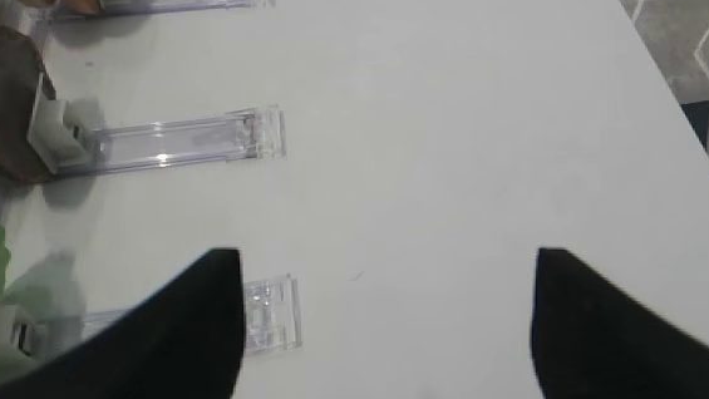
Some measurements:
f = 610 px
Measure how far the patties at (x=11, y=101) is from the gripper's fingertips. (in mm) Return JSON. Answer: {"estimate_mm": 306}
